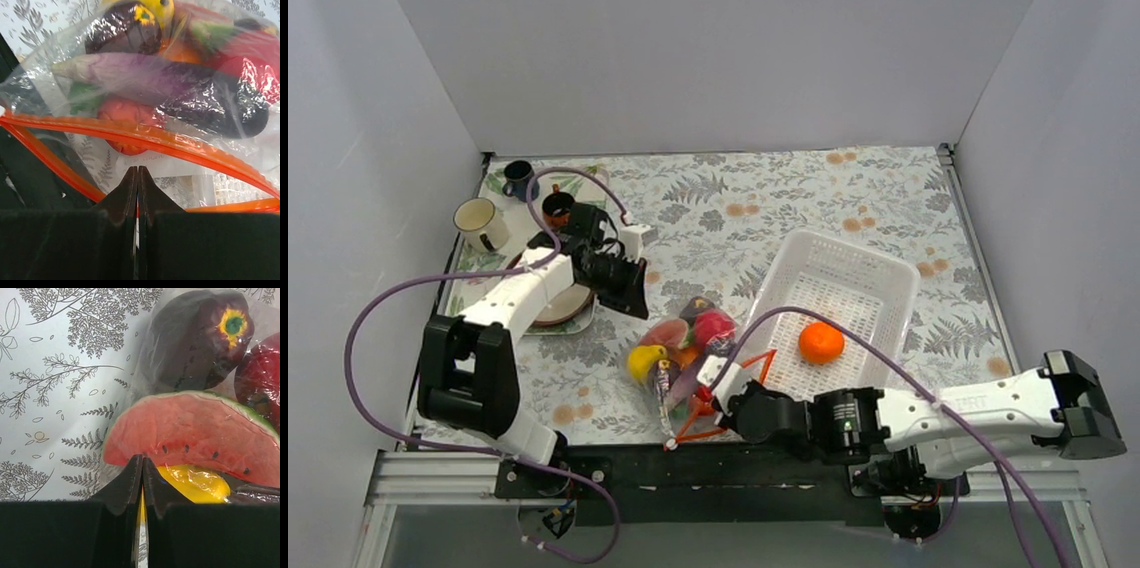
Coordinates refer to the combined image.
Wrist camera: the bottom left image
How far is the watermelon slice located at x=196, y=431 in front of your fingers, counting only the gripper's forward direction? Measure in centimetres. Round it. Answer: That'd be 3 cm.
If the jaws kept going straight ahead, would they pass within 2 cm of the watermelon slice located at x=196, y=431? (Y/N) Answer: N.
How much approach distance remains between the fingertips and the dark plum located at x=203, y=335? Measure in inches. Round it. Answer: 2 in forward.
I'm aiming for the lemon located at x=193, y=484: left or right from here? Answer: For the lemon located at x=193, y=484, it's right.
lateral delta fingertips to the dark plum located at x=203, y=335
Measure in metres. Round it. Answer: I'd say 0.04 m right.
